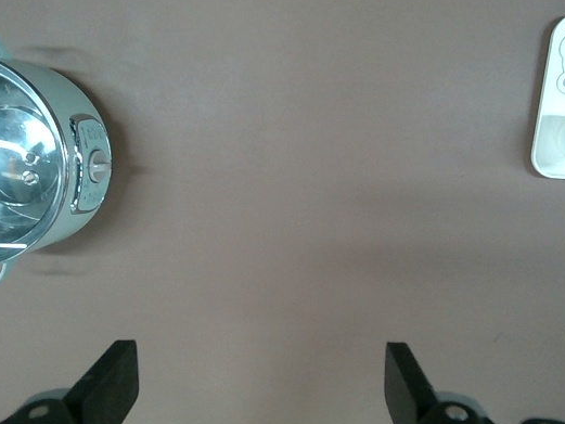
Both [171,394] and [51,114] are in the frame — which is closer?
[51,114]

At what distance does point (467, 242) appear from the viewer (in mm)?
612

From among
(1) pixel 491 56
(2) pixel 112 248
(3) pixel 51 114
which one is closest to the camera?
(3) pixel 51 114

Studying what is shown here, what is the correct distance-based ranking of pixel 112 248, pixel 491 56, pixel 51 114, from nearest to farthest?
pixel 51 114 → pixel 491 56 → pixel 112 248

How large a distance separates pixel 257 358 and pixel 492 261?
382 mm

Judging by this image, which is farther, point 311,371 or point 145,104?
point 311,371

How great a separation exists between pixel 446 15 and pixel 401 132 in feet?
0.55

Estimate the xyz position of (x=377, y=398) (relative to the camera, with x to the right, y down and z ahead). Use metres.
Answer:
(0.149, 0.291, 0.656)

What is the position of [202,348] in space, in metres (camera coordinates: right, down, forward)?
(-0.123, 0.209, 0.647)

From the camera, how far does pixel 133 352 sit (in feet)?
0.50

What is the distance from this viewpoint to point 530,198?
1.968 feet

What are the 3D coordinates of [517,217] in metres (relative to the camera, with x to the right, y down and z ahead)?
(0.343, 0.008, 0.604)

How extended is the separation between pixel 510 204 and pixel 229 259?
0.42 m

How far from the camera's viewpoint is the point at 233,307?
635 millimetres

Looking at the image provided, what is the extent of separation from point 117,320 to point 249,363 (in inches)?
8.35

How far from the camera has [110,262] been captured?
62.7 cm

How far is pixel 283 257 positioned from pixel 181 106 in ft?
0.85

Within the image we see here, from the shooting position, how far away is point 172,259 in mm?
624

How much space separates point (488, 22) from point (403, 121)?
17.3 centimetres

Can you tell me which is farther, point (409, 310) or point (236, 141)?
point (409, 310)

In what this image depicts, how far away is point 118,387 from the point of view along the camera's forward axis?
0.14 m

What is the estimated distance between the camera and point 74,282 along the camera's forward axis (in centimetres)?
63.2

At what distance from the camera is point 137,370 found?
0.16 meters
